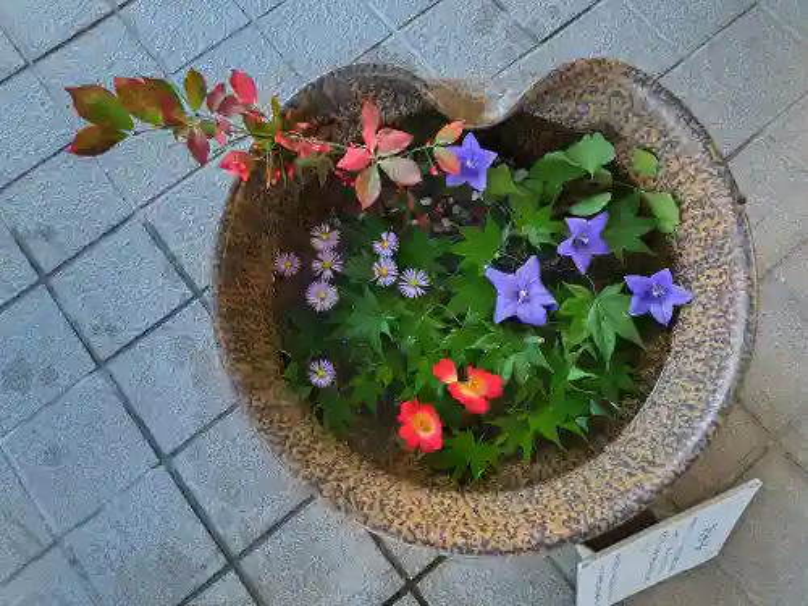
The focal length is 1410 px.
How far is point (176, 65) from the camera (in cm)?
153.2
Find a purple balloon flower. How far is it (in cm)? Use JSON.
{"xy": [521, 294], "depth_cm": 106.8}
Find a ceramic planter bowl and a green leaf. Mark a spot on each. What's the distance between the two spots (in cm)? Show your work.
Ceramic planter bowl: at (555, 472), depth ≈ 110.0 cm
Green leaf: at (611, 320), depth ≈ 107.8 cm
Difference across the image ≈ 12.5 cm
Depth difference = 110.0 - 107.8 = 2.2 cm
Distance = √(difference across the image² + depth difference²) = √(12.5² + 2.2²) = 12.7 cm
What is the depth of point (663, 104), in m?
1.052
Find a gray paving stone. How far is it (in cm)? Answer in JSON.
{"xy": [175, 377], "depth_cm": 143.0}
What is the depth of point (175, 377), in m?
1.429
